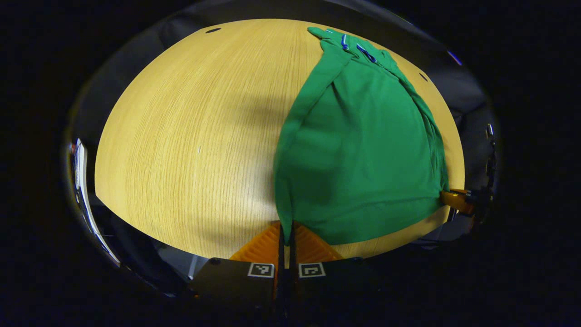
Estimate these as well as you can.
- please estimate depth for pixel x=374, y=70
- 0.179 m
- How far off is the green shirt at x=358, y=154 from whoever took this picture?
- 0.151 m
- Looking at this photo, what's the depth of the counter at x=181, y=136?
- 0.129 m
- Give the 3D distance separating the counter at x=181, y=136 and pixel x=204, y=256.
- 0.160 m
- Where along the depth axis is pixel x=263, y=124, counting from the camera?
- 0.144 m
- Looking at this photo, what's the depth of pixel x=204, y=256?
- 0.116 m
